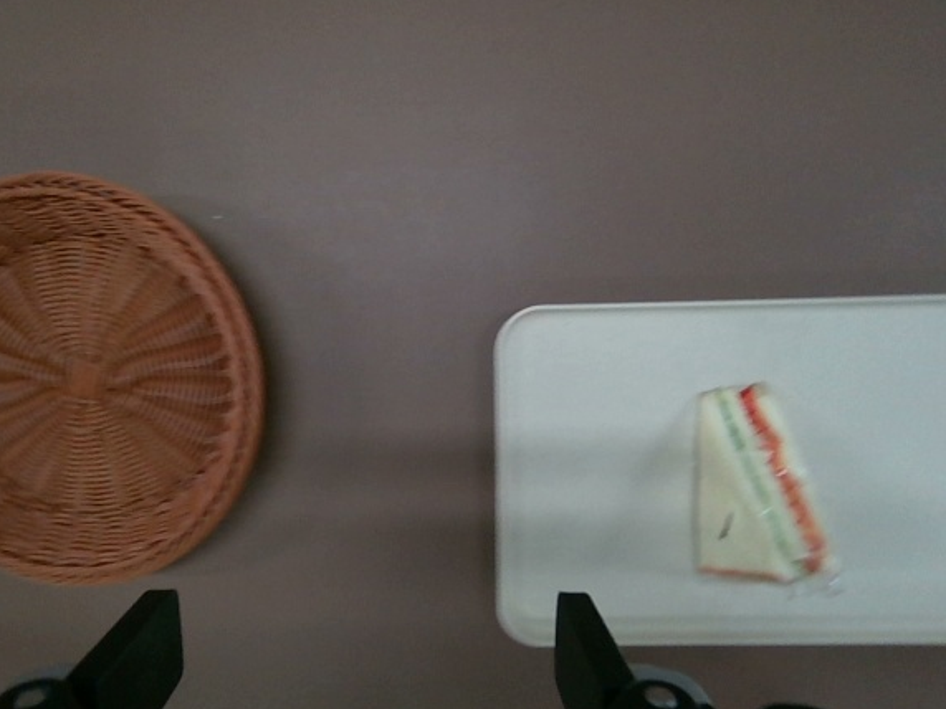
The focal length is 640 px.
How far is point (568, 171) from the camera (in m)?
0.467
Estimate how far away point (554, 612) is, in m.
0.505
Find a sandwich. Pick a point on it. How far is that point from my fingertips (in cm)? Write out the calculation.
Where the fingertips would meet: pixel (373, 599), depth ≈ 16.3 cm
Sandwich: pixel (754, 503), depth ≈ 46.8 cm
Forward = object depth - fingertip depth = 46.8 - 16.3 = 30.5 cm
Right of the fingertips ≈ 25.7 cm
Down from the fingertips ≈ 2.8 cm
Straight-line distance = sqrt(forward^2 + right^2 + down^2) = sqrt(30.5^2 + 25.7^2 + 2.8^2) = 40.0 cm
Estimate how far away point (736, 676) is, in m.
0.508
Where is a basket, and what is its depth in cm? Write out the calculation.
Location: (60, 377)
Edges: (76, 176), (76, 582)
Apparent span = 582 - 176 = 406 px
Actual span ≈ 28.8 cm
Distance = focal length * actual span / apparent span = 640 * 28.8 / 406 = 45.4 cm
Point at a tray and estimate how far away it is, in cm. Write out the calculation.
Location: (597, 468)
Edges: (719, 304), (721, 646)
Apparent span = sqrt((721 - 719)^2 + (646 - 304)^2) = 342 px
Actual span ≈ 26.7 cm
Distance = focal length * actual span / apparent span = 640 * 26.7 / 342 = 50.0 cm
